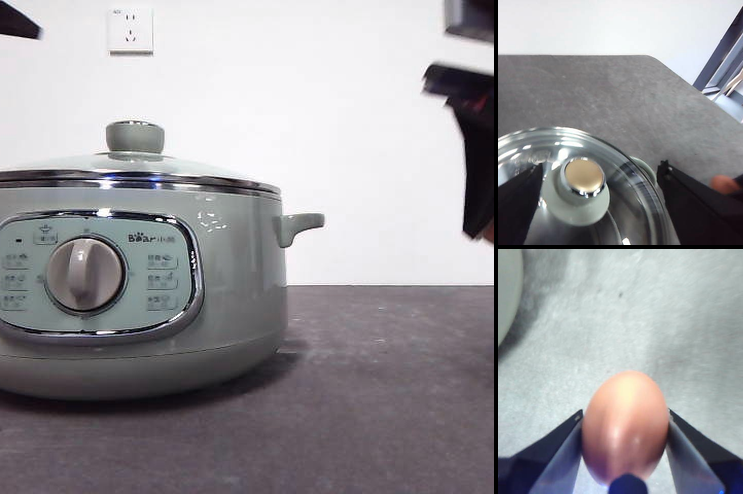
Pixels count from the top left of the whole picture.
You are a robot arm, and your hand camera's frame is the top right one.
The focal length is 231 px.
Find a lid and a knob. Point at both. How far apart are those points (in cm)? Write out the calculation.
Lid: at (510, 164), depth ≈ 29.9 cm
Knob: at (583, 177), depth ≈ 22.3 cm
Difference in the image plane ≈ 10.0 cm
Depth difference = 29.9 - 22.3 = 7.6 cm
Straight-line distance = √(difference in the image plane² + depth difference²) = √(10.0² + 7.6²) = 12.6 cm
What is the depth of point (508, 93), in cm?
56.2
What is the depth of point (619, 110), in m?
0.667
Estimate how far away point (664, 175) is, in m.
0.122
